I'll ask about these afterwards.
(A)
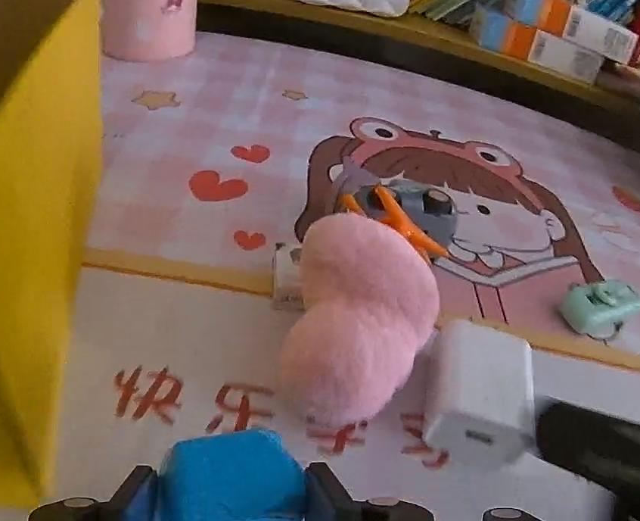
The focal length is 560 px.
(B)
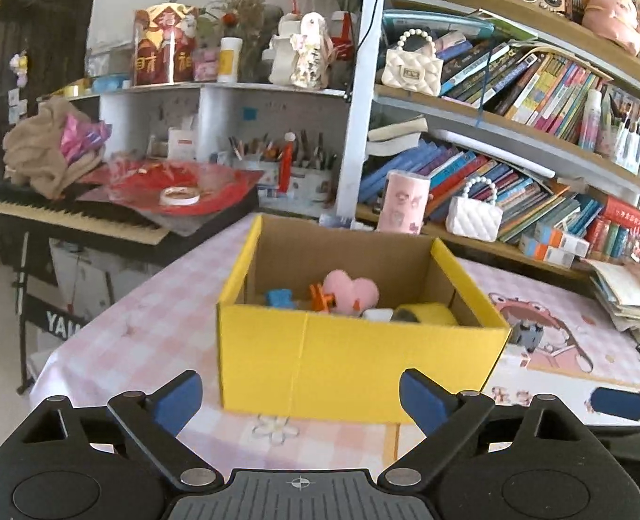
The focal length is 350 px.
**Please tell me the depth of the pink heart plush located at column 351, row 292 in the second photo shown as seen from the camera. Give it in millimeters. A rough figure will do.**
Roughly 427 mm.

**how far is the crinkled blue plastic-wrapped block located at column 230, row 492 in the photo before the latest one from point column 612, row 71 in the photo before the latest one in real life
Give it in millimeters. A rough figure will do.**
Just about 629 mm.

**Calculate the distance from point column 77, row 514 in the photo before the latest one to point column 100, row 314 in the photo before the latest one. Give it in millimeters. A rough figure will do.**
They're about 154 mm apart.

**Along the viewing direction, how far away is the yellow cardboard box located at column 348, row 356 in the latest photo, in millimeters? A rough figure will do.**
Its depth is about 261 mm.

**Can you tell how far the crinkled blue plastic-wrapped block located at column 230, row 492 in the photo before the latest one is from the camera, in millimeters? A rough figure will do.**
About 124 mm from the camera.

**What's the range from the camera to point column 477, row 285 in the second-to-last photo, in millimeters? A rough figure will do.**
Close to 303 mm.

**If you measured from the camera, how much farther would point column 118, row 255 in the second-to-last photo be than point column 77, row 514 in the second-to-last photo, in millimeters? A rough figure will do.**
I'd say 173 mm.

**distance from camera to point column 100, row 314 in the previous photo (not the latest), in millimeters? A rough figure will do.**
Around 232 mm.

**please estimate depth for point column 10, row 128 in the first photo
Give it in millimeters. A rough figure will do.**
It's about 126 mm away.

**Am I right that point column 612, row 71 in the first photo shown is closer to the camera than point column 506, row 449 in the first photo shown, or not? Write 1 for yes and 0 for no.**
0

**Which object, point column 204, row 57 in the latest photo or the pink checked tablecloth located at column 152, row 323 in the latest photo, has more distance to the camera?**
Point column 204, row 57 in the latest photo.

